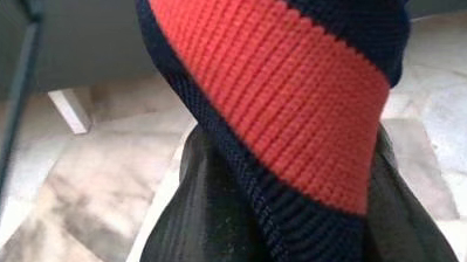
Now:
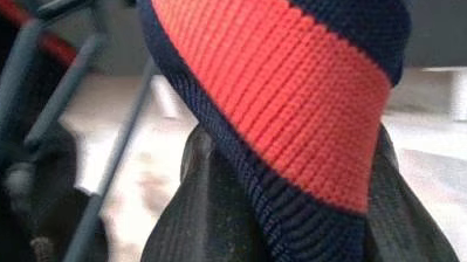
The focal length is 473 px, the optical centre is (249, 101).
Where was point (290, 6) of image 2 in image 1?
moved
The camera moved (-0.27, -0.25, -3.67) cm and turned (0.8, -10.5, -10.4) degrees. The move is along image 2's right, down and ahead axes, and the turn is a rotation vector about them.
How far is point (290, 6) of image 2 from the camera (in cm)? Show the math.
Same point in image 1: it moved, so can't triangulate
Estimated depth: about 5.5 cm
